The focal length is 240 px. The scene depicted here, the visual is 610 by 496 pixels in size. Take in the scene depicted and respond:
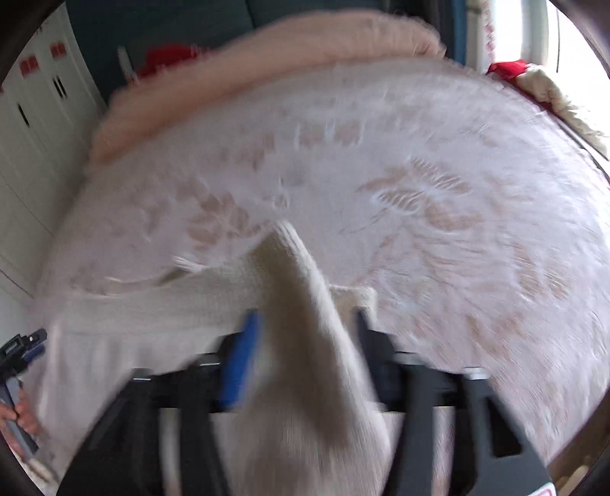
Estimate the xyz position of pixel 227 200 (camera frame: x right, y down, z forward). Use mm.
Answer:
(-108, -76, 305)

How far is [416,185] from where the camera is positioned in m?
0.26

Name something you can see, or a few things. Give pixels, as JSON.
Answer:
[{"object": "pink fluffy blanket", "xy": [266, 50]}]

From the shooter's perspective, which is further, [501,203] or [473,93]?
[473,93]

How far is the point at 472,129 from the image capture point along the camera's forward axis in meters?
0.32

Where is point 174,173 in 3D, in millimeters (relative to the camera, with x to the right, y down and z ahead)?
(-264, -164, 393)

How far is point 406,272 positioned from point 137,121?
3.259 feet

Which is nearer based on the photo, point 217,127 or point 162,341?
point 162,341

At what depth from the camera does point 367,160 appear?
11.88 inches

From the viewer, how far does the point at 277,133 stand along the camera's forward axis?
0.39m

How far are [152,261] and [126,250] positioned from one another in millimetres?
91

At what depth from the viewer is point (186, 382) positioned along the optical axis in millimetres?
62

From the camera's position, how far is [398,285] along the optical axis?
198 millimetres

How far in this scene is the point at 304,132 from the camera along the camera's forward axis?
0.37 m

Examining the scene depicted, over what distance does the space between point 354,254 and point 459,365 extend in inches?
5.67

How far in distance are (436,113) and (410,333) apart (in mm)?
449

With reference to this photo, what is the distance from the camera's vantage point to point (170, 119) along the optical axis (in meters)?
0.65

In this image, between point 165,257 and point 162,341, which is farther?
point 165,257
